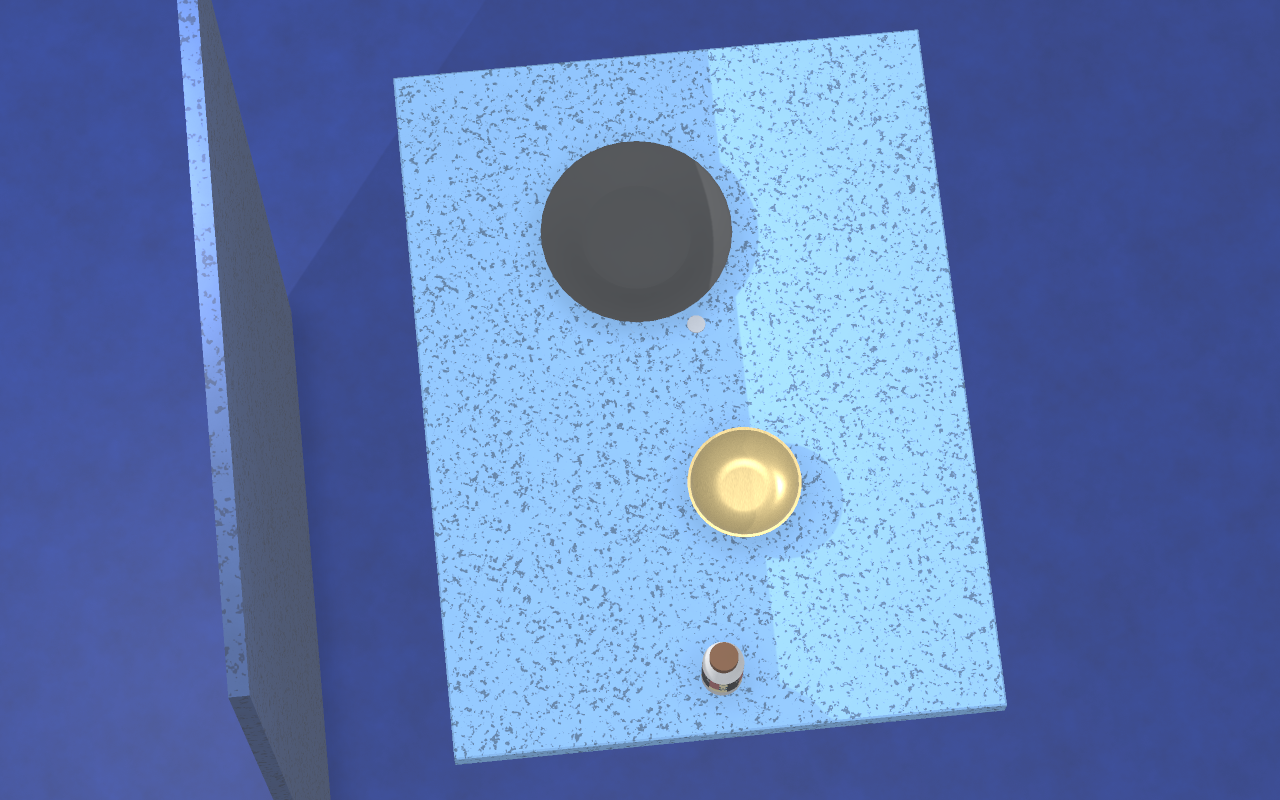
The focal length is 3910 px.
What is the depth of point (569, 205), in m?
4.239
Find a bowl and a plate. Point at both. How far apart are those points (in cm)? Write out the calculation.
Bowl: pixel (744, 482), depth ≈ 416.0 cm
Plate: pixel (636, 231), depth ≈ 424.0 cm
Gap across the image ≈ 29.4 cm
Depth gap = 424.0 − 416.0 = 8.0 cm
Distance = √(gap across the image² + depth gap²) = √(29.4² + 8.0²) = 30.5 cm
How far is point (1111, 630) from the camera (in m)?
4.955
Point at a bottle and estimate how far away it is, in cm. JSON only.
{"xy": [722, 668], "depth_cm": 401.6}
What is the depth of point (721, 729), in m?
4.087
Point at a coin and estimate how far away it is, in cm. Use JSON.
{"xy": [696, 324], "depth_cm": 421.2}
